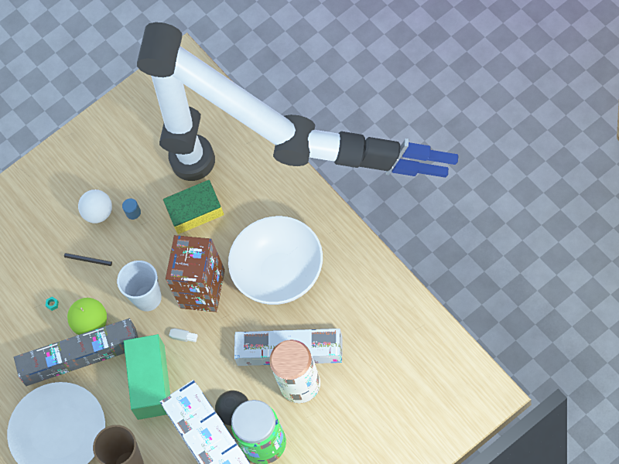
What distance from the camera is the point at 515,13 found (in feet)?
13.935

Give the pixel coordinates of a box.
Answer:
(74, 353)

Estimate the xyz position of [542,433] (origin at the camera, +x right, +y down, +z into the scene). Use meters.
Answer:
(0.355, 0.307, 2.789)

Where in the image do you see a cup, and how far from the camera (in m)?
[140,284], 3.045 m

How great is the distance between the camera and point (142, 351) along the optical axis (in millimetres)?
2951

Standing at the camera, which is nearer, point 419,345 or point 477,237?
point 419,345

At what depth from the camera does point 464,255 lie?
4015 mm

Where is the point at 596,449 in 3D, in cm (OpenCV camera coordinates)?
(59.4, 45.2, 379.9)

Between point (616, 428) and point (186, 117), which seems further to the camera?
point (616, 428)

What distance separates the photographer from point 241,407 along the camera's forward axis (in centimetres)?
282.2

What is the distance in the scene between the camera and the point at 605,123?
410.3 centimetres

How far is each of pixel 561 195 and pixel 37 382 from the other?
1.478 metres

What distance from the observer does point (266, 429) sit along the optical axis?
9.193ft

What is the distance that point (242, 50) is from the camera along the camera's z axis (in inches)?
169.27

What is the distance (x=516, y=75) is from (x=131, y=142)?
1290mm

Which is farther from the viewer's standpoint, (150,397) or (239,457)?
(150,397)

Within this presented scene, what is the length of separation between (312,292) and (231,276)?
13.6 centimetres

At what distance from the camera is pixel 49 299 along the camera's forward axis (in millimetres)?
3059

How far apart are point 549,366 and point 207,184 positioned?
3.664ft
